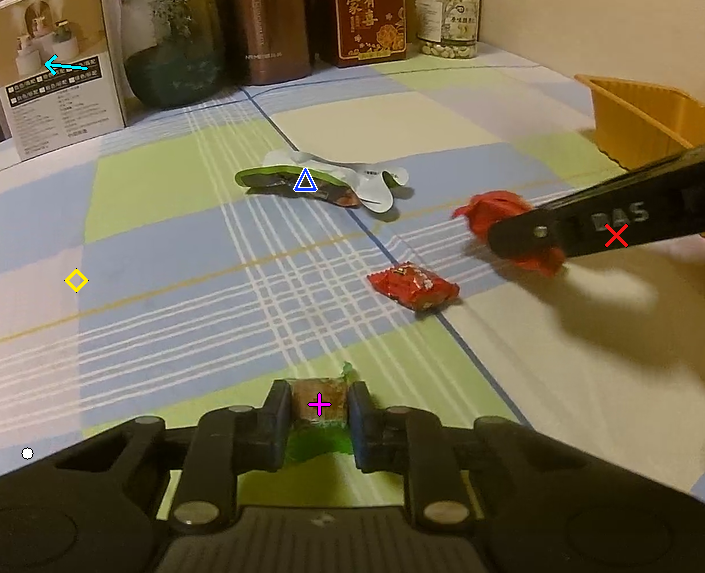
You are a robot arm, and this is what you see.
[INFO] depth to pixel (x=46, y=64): 30.5 cm.
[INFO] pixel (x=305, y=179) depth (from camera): 27.1 cm.
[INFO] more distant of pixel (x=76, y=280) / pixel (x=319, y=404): Pixel (x=76, y=280).
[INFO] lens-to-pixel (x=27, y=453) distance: 13.9 cm.
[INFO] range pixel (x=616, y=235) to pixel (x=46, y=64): 47.9 cm.
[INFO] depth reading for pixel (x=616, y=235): 12.0 cm.
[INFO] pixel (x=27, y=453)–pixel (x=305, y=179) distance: 22.7 cm.
